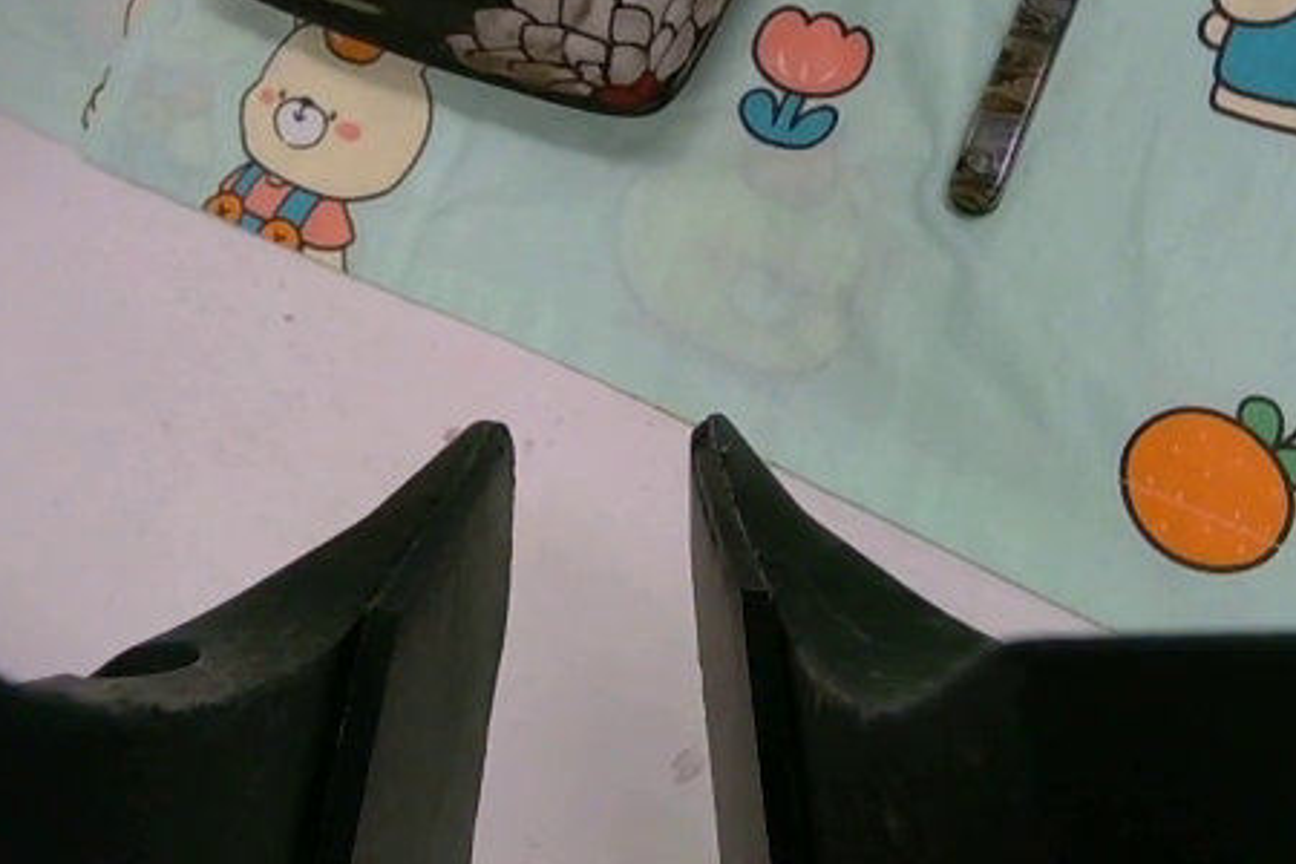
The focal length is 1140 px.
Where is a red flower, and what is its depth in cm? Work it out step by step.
Position in the image: (810, 56)
Opposite edges: (757, 42), (869, 66)
Apparent span = sqrt((869 - 757)^2 + (66 - 42)^2) = 115 px
Physical span ≈ 3.1 cm
Depth = focal length * physical span / apparent span = 1140 * 3.1 / 115 = 30.7 cm
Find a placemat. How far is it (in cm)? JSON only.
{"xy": [1225, 375], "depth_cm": 24.8}
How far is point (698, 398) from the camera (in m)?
0.294
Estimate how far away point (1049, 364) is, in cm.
26.3
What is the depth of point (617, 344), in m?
0.305
